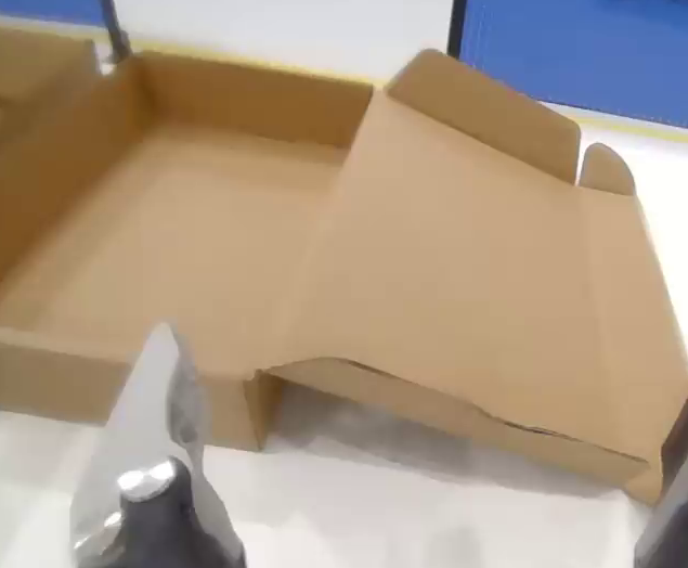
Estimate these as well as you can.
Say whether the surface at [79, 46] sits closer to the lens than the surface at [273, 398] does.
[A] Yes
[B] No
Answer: B
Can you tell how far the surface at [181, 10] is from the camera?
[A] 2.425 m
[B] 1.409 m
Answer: A
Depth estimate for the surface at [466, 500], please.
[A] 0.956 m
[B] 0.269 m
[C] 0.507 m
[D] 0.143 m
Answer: B
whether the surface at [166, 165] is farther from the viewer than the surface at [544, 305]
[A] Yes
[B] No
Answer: A
